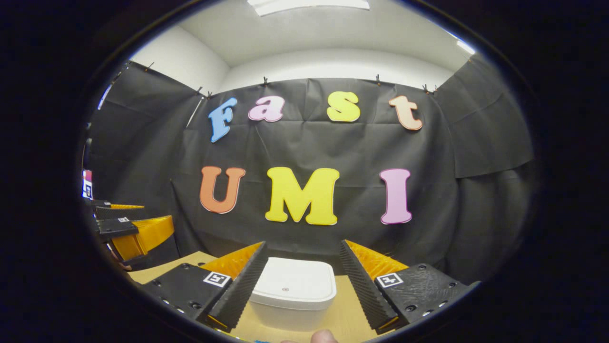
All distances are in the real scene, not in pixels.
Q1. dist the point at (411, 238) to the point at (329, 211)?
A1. That's roughly 18.2 in.

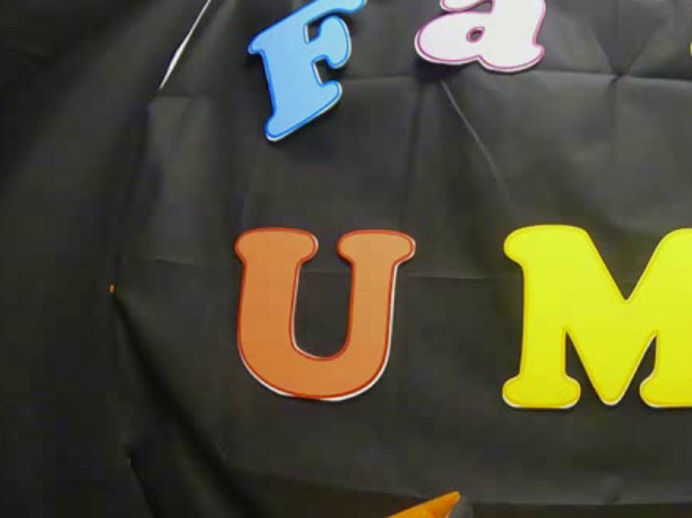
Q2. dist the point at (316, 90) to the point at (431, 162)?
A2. That's roughly 9.9 in.

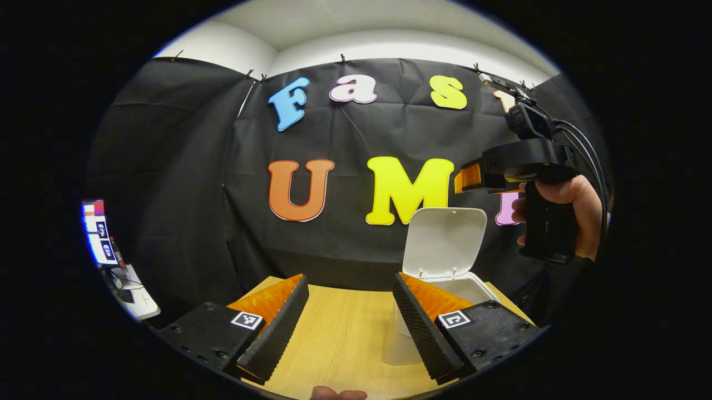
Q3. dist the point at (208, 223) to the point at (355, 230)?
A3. That's roughly 23.7 in.

